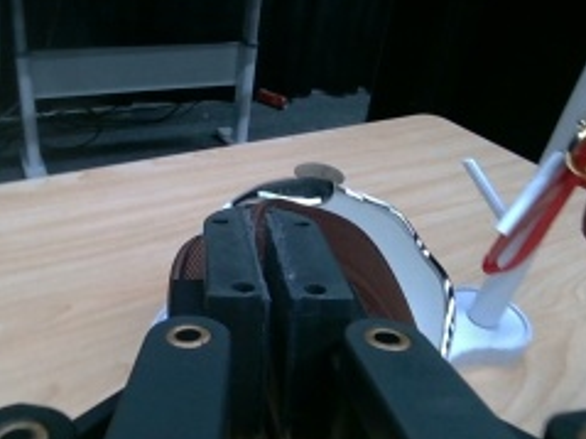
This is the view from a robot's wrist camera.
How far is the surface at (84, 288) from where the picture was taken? 35.0 centimeters
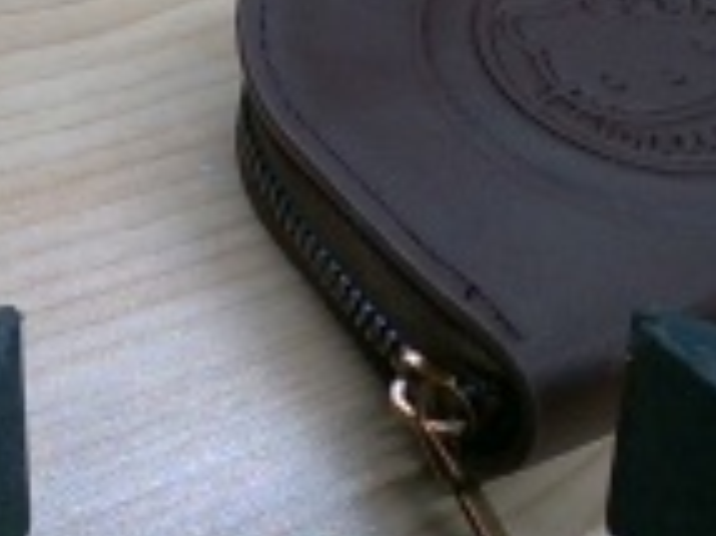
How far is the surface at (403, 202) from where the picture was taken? 13.2 centimeters
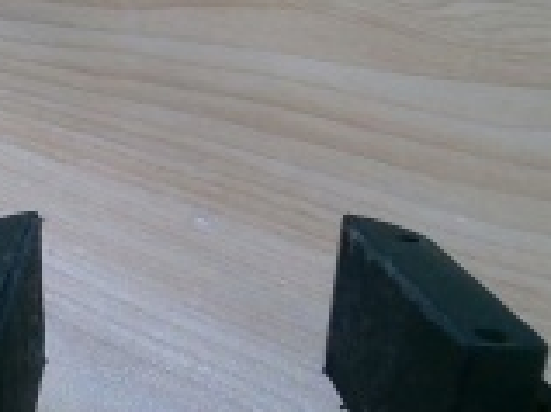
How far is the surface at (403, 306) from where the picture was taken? 8.6 centimeters
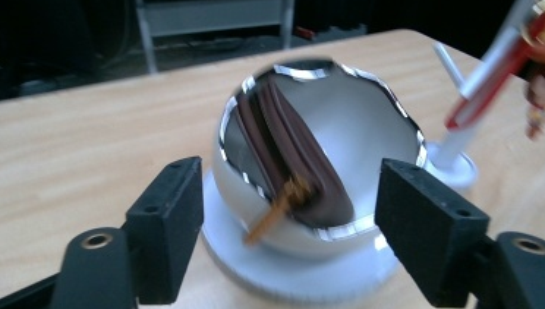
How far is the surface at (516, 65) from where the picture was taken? 22.3 centimeters
